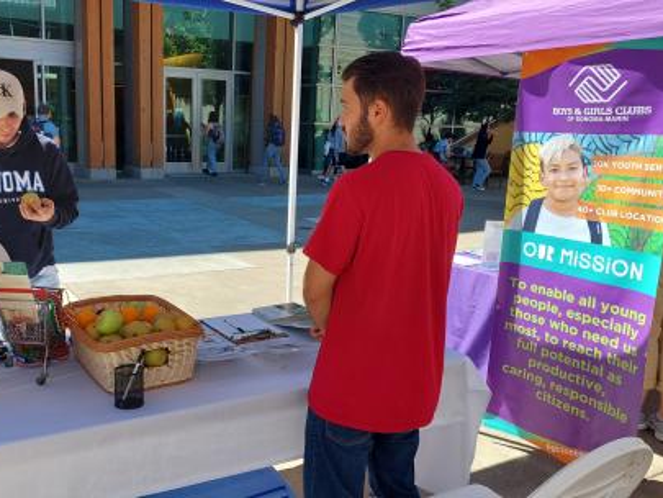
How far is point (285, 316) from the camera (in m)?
2.604
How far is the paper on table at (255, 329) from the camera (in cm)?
235.5
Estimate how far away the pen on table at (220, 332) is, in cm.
237.9
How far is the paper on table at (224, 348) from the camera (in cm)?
216.6
